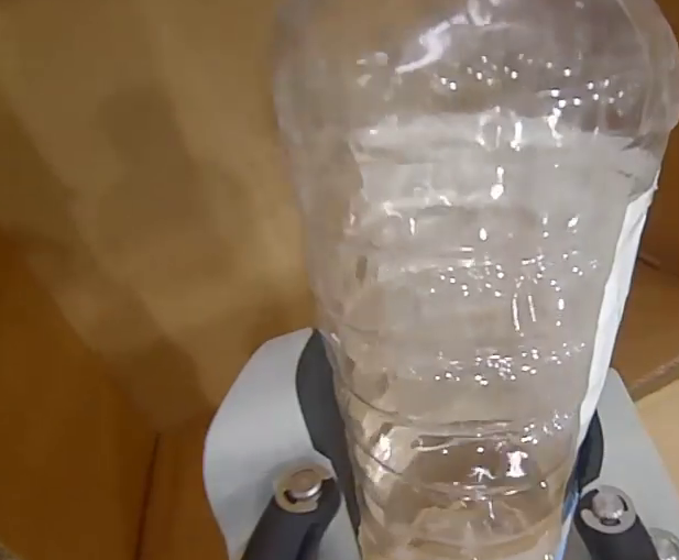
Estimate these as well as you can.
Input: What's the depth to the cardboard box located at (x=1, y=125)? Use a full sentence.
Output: From the lens, the cardboard box located at (x=1, y=125) is about 27.2 centimeters away.
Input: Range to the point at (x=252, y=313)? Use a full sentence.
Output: The distance between the lens and the point at (x=252, y=313) is 31.9 centimeters.
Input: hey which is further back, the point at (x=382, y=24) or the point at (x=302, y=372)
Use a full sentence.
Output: Given the point at (x=382, y=24) and the point at (x=302, y=372), the farther one from the lens is the point at (x=302, y=372).
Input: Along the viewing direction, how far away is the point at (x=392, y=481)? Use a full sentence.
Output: The point at (x=392, y=481) lies at roughly 9.8 centimeters from the camera.
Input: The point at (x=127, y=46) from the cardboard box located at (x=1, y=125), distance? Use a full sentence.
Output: The actual distance between the point at (x=127, y=46) and the cardboard box located at (x=1, y=125) is close to 6.4 centimeters.
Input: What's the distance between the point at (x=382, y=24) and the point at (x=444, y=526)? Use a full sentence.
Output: A straight line from the point at (x=382, y=24) to the point at (x=444, y=526) would be 8.4 centimeters long.
